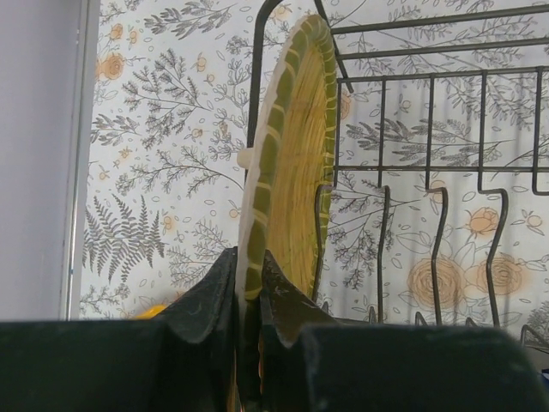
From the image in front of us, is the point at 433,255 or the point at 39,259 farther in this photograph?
the point at 39,259

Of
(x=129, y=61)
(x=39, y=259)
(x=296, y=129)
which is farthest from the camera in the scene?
(x=39, y=259)

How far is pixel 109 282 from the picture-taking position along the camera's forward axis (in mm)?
411

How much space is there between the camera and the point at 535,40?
0.830 feet

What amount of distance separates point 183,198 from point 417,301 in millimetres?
233

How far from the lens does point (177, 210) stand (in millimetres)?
374

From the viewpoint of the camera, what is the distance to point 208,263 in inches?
14.14

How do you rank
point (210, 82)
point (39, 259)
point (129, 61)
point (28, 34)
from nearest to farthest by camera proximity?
point (210, 82) < point (129, 61) < point (28, 34) < point (39, 259)

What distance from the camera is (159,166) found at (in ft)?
1.253

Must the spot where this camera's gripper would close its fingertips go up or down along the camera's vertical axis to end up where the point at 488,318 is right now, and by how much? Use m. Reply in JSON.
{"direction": "down", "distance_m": 0.060}

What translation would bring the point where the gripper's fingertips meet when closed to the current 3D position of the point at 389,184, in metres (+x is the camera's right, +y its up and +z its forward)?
(0.101, 0.037, 0.146)

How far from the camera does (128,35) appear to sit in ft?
1.309

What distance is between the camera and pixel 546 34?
25.7 centimetres

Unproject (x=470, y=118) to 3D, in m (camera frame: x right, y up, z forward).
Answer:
(0.141, 0.064, 0.274)

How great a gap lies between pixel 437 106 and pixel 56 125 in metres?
0.460

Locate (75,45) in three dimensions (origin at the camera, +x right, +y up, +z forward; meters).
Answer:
(-0.273, 0.221, 0.489)

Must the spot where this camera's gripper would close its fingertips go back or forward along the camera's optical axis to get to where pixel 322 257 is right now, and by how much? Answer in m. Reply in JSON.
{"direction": "forward", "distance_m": 0.106}

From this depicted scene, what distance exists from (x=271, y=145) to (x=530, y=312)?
252 mm

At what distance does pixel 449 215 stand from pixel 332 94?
0.138 m

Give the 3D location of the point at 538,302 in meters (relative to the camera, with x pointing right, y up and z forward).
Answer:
(0.179, -0.066, 0.258)

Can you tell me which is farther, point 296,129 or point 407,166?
point 407,166

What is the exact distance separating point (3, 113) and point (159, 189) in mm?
223

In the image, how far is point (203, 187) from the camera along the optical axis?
0.361m

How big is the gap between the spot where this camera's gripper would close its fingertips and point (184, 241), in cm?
23.7

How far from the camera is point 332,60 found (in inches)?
7.38

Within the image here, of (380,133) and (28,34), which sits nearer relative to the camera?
(380,133)

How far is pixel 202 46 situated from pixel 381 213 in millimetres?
235
